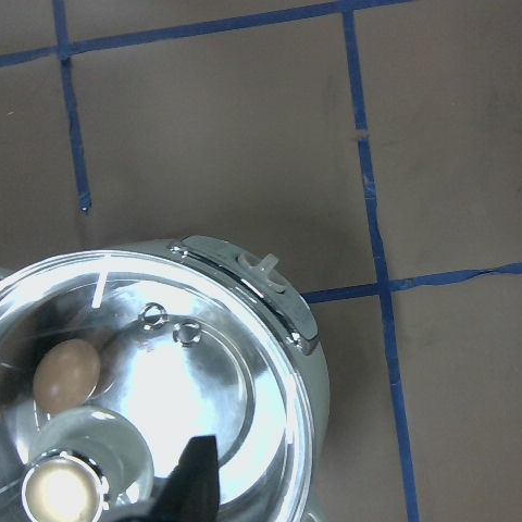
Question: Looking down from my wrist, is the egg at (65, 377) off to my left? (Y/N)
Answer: Y.

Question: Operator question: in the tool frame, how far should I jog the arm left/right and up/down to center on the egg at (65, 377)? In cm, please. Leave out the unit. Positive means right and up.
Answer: -20, -5

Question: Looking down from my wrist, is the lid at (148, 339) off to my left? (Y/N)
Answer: Y.

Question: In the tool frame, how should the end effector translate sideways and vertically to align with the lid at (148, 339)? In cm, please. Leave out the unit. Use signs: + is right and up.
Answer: -15, -3

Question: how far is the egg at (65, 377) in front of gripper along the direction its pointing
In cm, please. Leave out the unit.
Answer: 20

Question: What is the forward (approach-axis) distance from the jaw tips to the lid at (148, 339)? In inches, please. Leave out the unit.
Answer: 9

